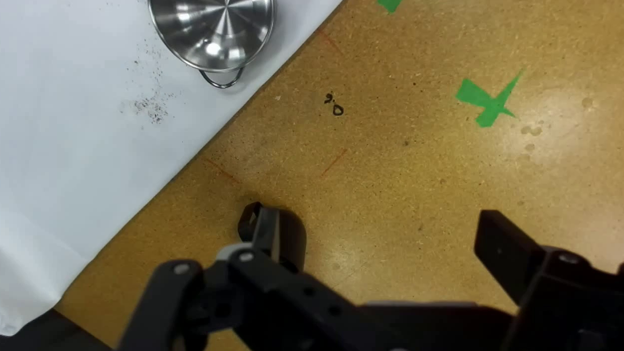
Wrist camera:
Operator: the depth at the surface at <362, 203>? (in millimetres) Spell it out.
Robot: four hundred eighty-four millimetres
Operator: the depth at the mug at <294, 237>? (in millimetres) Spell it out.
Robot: four hundred forty-two millimetres
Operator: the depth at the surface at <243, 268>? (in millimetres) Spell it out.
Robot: one hundred nine millimetres
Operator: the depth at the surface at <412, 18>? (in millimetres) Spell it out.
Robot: three hundred eighty-two millimetres
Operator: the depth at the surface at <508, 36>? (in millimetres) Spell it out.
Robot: three hundred eighty-three millimetres
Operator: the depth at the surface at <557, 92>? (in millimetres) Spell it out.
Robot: four hundred five millimetres
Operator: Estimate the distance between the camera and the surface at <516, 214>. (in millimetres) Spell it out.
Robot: four hundred seventy-five millimetres
